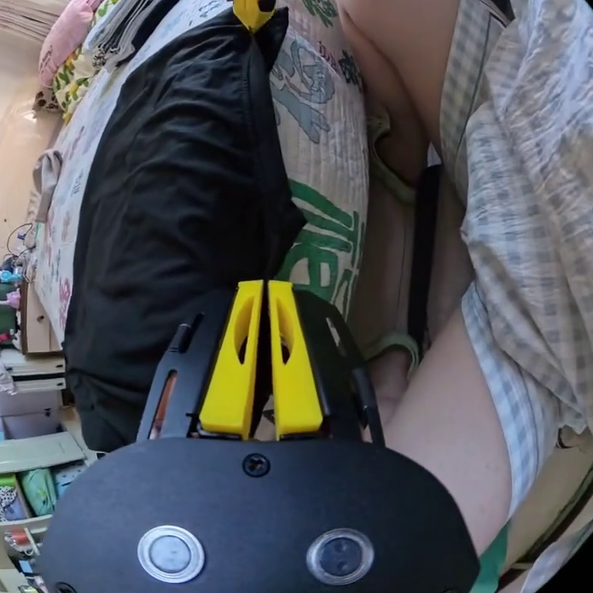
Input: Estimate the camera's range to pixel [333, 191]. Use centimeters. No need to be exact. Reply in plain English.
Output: Pixel [333, 191] has a depth from the camera of 20 centimeters.
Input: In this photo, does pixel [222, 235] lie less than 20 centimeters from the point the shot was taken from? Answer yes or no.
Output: Yes
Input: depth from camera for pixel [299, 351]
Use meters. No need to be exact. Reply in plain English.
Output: The camera is separated from pixel [299, 351] by 0.08 meters.
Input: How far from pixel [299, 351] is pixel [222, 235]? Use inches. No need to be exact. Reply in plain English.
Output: Straight-line distance, pixel [222, 235] to pixel [299, 351]: 4 inches.
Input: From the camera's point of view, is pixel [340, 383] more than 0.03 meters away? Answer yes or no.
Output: Yes
